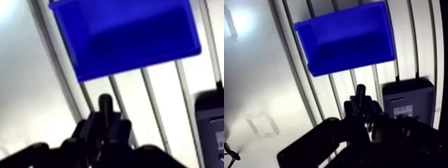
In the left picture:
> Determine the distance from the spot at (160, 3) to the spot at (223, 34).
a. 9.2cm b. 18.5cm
a
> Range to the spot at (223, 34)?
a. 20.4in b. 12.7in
b
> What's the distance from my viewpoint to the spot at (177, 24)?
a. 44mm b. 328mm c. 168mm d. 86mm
b
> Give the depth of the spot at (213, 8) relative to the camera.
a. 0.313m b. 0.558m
a
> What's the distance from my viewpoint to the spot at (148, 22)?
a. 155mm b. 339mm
b
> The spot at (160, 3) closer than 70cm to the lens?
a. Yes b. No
a
